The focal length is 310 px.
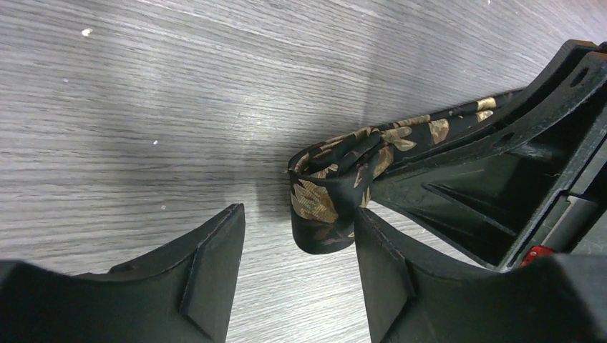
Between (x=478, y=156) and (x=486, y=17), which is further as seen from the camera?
(x=486, y=17)

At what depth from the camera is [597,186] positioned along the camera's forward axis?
120 mm

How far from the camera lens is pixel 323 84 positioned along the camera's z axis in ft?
0.556

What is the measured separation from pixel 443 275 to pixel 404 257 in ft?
0.064

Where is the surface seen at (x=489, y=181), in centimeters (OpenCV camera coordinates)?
(9.0, 0.4, 14.7)

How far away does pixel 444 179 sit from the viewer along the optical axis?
159 mm

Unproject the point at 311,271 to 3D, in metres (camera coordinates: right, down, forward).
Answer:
(0.005, 0.065, 0.205)

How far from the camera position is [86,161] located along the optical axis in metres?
0.119

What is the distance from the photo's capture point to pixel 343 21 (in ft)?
0.543

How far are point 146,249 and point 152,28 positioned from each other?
94mm

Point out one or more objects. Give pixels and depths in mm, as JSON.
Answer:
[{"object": "small roll", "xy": [326, 193], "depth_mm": 143}]

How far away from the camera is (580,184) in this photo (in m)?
0.119

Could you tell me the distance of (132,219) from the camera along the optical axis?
0.439ft

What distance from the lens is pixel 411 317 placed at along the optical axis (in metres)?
0.070

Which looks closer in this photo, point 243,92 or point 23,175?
point 23,175

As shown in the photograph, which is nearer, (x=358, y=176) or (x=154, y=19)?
(x=154, y=19)

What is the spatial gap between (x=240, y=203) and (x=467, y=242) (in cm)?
12.0

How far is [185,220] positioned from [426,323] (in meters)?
0.118
